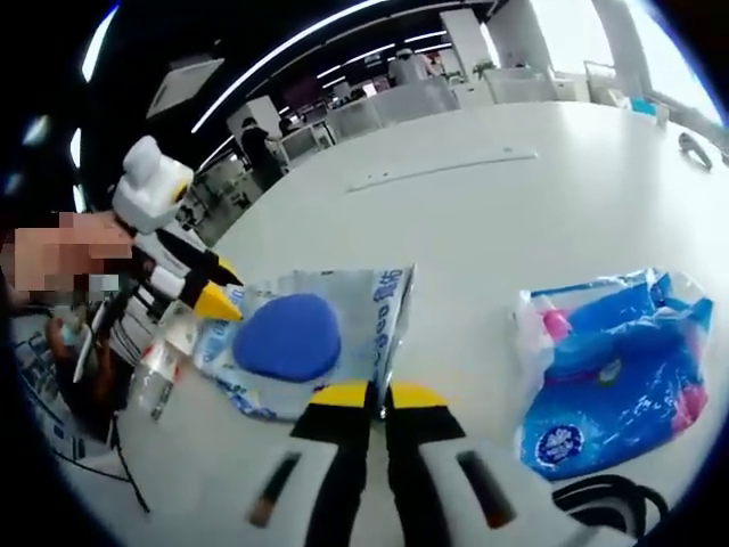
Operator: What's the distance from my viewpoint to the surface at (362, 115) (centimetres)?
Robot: 180.9 cm.
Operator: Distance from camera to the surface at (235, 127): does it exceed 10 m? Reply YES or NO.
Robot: NO.
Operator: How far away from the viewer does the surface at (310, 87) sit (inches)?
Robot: 99.9 in.
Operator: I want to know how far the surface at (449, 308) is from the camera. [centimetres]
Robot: 14.8 cm.
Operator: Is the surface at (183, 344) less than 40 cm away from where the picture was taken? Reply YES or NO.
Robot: YES.
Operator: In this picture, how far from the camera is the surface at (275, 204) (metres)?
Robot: 0.536 m.
